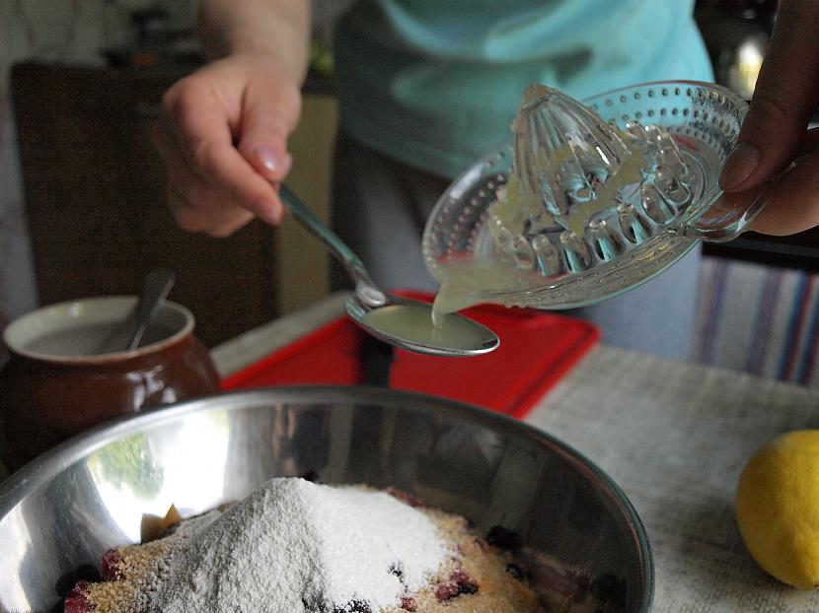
the metal spoon at pixel <394, 308> distance to camera: 48.6 cm
the metal spoon at pixel <394, 308> distance from the glass citrus juicer at pixel <588, 197>: 9.1 cm
estimated depth of the glass citrus juicer: 48.7 cm
